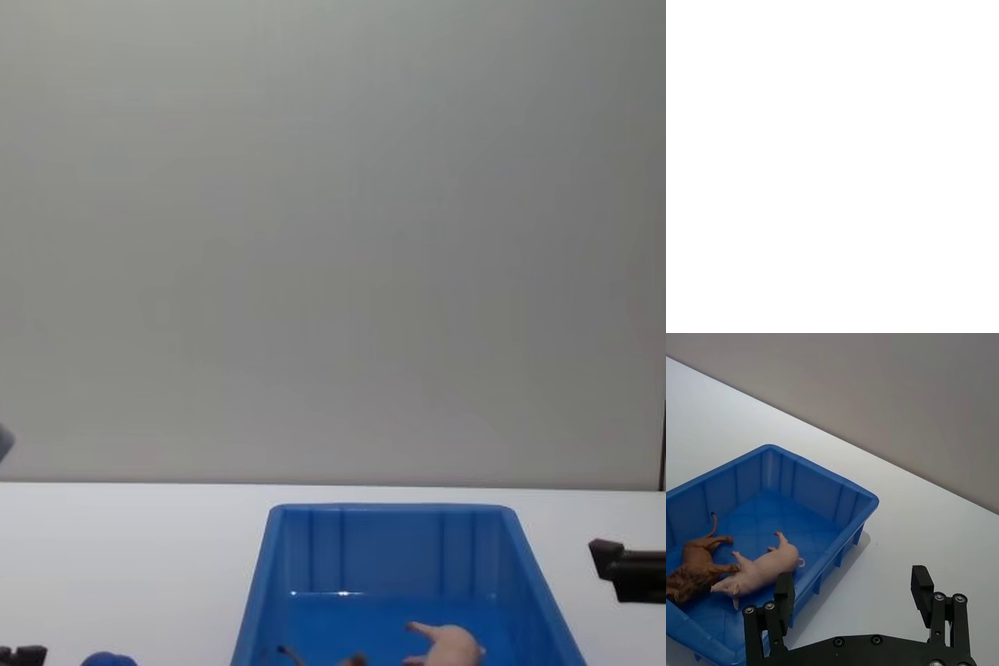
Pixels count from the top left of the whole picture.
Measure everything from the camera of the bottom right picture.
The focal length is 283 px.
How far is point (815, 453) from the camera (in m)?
0.537
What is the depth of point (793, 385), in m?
0.604
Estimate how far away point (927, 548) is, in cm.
40.5
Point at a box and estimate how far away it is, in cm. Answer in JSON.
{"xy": [825, 480], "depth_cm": 36.8}
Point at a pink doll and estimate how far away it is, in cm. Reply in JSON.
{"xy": [763, 571], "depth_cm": 28.8}
